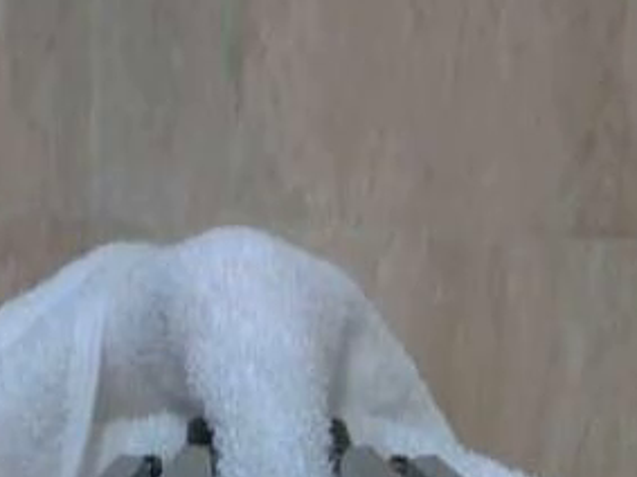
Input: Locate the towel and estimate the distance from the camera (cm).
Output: x=244, y=327, 20.2 centimetres
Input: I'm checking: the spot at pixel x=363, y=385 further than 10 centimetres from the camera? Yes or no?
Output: Yes
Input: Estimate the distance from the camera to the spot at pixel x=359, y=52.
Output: Close to 38.2 centimetres.
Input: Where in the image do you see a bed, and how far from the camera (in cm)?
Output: I can't answer that: there isn't a bed in the photo.
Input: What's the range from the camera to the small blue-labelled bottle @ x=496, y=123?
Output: I don't see the small blue-labelled bottle anywhere in the frame.
